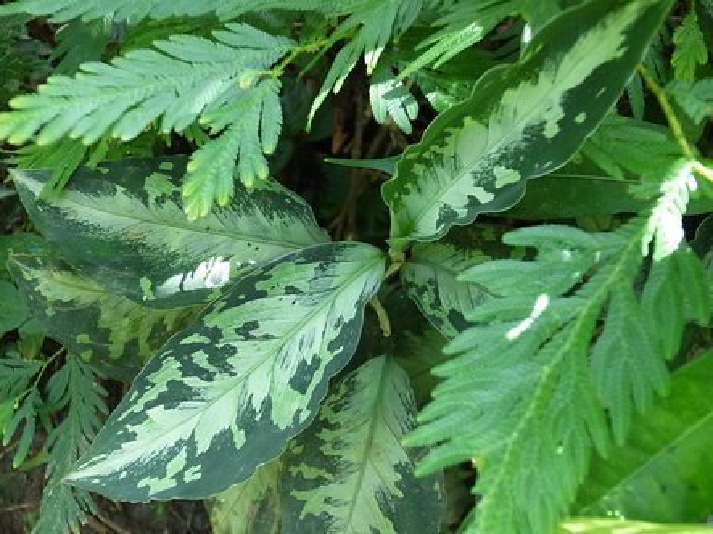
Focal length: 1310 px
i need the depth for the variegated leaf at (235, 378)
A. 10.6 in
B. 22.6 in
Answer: B
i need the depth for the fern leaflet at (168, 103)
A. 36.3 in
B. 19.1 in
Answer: B
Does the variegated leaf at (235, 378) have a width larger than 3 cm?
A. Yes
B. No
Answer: A
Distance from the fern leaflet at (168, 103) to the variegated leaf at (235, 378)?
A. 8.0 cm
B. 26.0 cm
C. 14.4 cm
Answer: C
